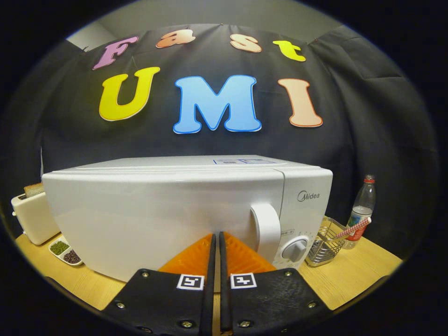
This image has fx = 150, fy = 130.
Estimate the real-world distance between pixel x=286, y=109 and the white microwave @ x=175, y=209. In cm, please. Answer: ~59.8cm
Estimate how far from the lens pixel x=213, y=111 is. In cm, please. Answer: 53.4cm or so.
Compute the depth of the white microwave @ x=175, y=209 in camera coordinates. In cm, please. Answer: The depth is 12.1cm.
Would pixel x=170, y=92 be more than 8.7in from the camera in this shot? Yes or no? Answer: Yes.
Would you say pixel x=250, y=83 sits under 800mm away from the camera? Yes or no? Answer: Yes.
